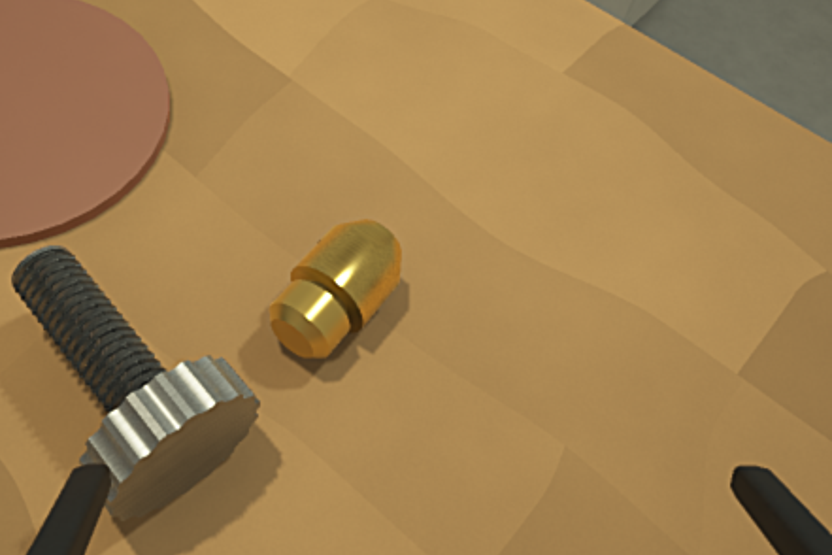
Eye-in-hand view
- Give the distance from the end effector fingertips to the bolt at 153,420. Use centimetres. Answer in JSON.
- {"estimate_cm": 6.4}
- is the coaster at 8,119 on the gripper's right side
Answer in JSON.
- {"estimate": false}
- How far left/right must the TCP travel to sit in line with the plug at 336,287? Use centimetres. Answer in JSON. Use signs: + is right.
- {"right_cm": -1.2}
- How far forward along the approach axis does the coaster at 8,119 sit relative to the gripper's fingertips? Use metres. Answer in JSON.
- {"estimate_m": 0.142}
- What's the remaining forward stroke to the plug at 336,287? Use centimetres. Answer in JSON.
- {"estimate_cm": 8.5}
